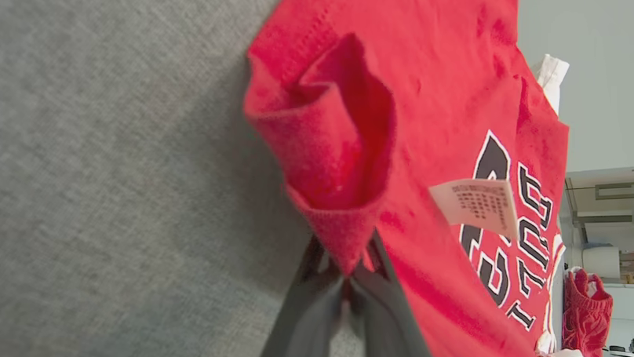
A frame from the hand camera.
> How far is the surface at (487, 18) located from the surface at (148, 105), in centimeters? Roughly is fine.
Somewhere around 20 cm.
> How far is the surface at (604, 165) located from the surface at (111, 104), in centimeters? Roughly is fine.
Somewhere around 109 cm.
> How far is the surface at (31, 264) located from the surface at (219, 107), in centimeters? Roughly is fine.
Somewhere around 5 cm.
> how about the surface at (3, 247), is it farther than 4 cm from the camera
yes
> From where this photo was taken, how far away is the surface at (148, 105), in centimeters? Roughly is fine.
Approximately 9 cm.
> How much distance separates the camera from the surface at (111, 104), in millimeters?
About 80 mm from the camera.
